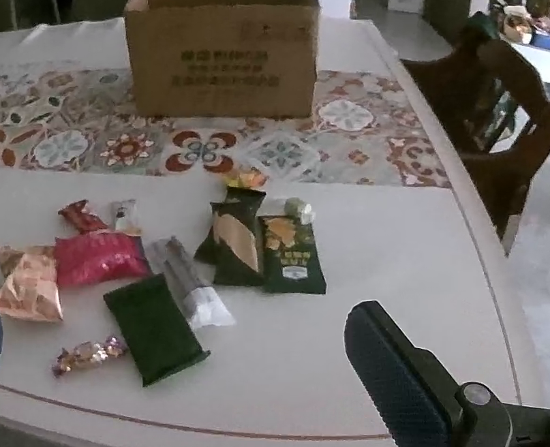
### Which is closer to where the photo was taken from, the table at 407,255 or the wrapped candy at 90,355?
The wrapped candy

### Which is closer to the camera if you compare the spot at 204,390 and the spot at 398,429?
The spot at 398,429

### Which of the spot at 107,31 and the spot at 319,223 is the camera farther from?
The spot at 107,31

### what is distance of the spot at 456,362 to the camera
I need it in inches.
11.7 inches

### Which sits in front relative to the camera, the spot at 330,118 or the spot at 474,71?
The spot at 330,118

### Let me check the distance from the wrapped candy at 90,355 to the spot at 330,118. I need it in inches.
16.0 inches

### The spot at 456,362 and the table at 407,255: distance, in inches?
4.5 inches

